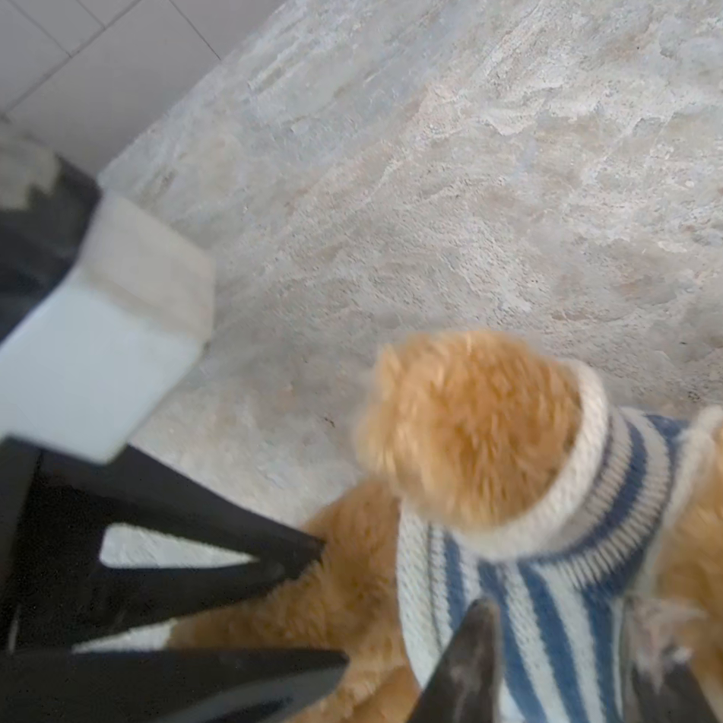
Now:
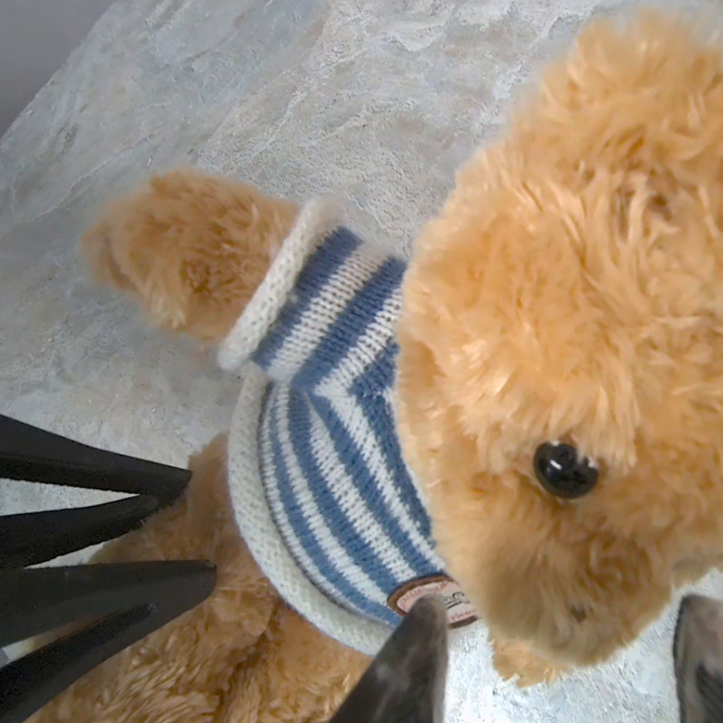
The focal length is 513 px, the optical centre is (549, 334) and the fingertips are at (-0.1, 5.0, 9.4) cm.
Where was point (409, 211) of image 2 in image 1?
[500, 277]
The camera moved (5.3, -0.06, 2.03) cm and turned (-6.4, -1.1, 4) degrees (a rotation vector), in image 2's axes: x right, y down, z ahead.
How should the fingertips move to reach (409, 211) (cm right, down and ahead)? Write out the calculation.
Match in image 1: (500, 277)
Lens distortion: small
Corrected for the turn = (500, 277) rotated by (6.4, 1.1, -4) degrees = (503, 222)
Parallax in x = 503 - 409 = 94 px
Pixels from centre = 503 - 549 = -46 px
Depth = (focal length * move right - pixels from centre * move ahead) / parallax = (513 * 5.3 - (-46) * 2.03) / 94 = (2718.9 - (-93.38)) / 94 = 2812.28 / 94 = 29.9 cm
Right of the camera: about -8.2 cm
Down from the camera: about -6.7 cm
Offset = (right, down, depth) - fingertips = (-8.2, -6.7, 29.9) - (-0.1, 5.0, 9.4) = (-8.1, -11.7, 20.5) cm
Between the fingers? no
